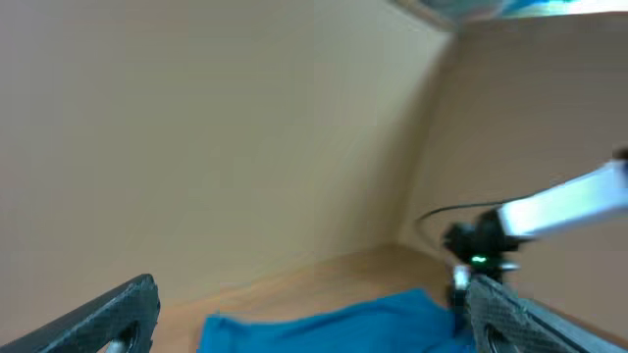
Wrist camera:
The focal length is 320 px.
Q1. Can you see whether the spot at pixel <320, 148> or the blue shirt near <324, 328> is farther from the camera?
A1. The spot at pixel <320, 148>

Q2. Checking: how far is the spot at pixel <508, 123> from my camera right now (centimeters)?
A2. 88.8 centimeters

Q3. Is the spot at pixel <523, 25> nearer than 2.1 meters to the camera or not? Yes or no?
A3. Yes

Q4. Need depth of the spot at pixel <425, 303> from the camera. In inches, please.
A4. 30.4 inches

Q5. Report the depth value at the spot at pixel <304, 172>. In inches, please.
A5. 30.3 inches

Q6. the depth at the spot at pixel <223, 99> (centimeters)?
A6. 57.9 centimeters

